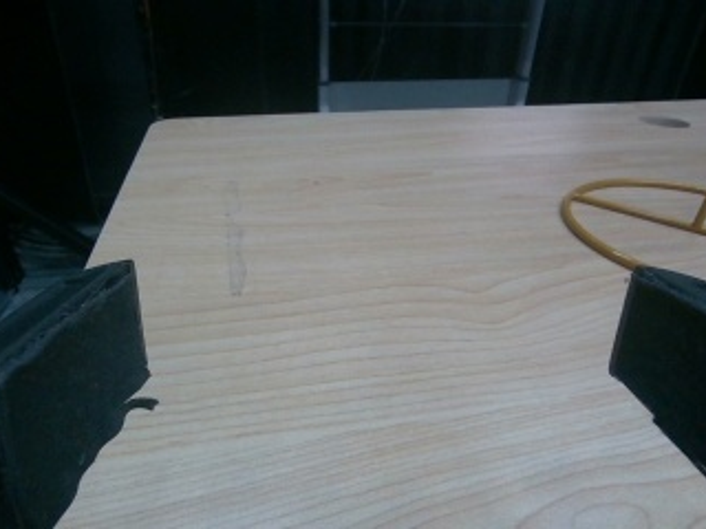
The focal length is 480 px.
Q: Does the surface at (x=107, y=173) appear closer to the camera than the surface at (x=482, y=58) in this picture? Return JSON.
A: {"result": true}
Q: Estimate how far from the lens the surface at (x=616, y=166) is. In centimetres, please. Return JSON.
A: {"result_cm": 41.6}
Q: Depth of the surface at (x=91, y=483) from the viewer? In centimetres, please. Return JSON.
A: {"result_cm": 14.9}
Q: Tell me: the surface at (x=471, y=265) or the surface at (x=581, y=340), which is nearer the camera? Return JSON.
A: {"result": "surface at (x=581, y=340)"}
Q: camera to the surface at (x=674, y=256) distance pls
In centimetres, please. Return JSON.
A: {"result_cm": 28.5}
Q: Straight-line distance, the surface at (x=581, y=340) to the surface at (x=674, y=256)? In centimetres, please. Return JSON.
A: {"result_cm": 11.5}
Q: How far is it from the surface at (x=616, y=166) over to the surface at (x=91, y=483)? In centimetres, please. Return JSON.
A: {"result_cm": 43.6}
